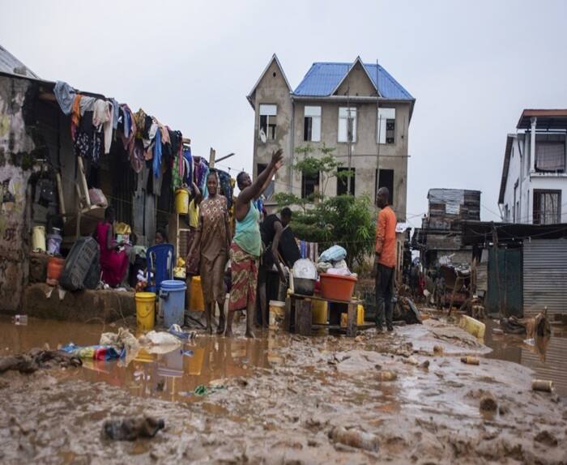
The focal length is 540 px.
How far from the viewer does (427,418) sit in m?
3.33

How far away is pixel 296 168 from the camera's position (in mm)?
27656

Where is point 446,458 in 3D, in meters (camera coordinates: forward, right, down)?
(2.66, 0.80, 1.11)

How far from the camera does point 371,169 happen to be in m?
31.7

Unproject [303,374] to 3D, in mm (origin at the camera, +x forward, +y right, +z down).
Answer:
(4484, 164, 1176)

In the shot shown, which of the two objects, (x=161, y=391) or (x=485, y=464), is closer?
(x=485, y=464)

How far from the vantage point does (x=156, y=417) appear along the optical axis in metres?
2.91

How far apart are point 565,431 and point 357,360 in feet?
7.31

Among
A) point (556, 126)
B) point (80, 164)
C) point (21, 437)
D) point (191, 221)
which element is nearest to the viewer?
point (21, 437)

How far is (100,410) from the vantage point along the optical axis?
306 centimetres

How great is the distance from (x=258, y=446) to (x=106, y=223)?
6.94 meters

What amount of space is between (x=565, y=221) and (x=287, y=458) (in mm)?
29946

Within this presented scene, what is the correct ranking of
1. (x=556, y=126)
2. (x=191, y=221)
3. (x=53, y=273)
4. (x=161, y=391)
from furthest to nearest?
(x=556, y=126)
(x=191, y=221)
(x=53, y=273)
(x=161, y=391)

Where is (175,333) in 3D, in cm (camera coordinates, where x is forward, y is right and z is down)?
(653, -130, 121)

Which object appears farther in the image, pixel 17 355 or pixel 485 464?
pixel 17 355

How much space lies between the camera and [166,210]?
530 inches

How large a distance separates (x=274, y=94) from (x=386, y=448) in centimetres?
3128

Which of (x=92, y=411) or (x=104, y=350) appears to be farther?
(x=104, y=350)

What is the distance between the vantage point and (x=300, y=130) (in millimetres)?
32281

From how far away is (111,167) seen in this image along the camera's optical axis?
37.4ft

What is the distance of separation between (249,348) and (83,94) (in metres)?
5.26

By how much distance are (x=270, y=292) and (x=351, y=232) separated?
14.0m

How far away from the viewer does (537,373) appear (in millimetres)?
5789
